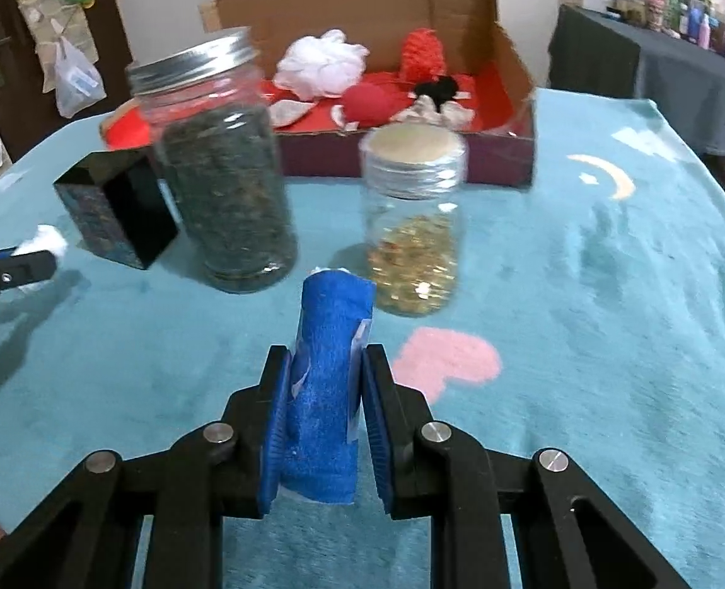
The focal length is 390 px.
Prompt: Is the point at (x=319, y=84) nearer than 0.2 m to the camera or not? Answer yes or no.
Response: no

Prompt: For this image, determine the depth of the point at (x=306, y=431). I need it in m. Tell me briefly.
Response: Approximately 0.105 m.

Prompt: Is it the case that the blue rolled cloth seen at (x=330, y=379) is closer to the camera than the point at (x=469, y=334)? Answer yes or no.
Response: yes

